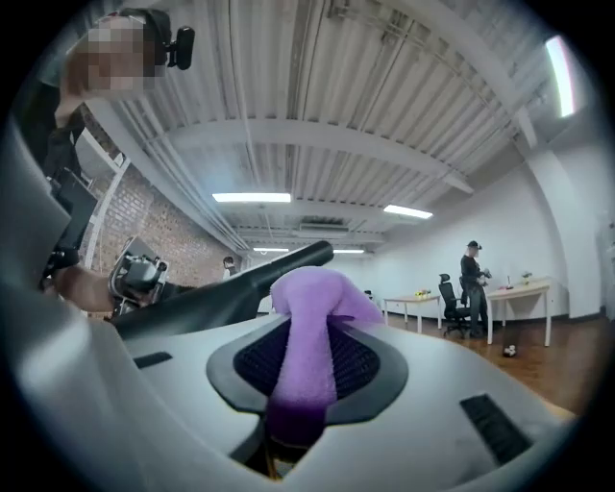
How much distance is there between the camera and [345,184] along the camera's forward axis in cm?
256.5

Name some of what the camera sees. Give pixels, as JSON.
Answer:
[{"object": "cloth", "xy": [312, 318]}]

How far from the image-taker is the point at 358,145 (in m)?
1.54

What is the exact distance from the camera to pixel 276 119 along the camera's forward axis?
140.5 centimetres

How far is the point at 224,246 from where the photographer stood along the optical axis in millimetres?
4099

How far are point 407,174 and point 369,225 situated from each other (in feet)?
6.80

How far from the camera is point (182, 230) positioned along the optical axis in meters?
2.18

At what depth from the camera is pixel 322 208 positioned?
302.3 cm

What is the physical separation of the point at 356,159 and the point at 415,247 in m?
2.86

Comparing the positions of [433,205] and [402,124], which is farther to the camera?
[433,205]

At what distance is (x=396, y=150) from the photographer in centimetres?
158.8

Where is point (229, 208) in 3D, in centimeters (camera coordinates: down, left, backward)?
(-73.1, 177.2, -295.6)

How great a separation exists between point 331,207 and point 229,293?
3062 millimetres

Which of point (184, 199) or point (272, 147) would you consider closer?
point (272, 147)

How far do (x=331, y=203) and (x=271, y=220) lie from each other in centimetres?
172.0

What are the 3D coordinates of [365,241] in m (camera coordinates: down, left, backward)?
(0.029, -1.858, -4.538)

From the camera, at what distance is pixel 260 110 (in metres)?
1.29

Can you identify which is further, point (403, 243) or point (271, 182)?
point (403, 243)
